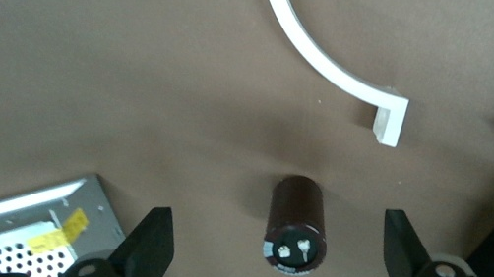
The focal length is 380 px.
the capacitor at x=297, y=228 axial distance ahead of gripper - 0.01 metres.
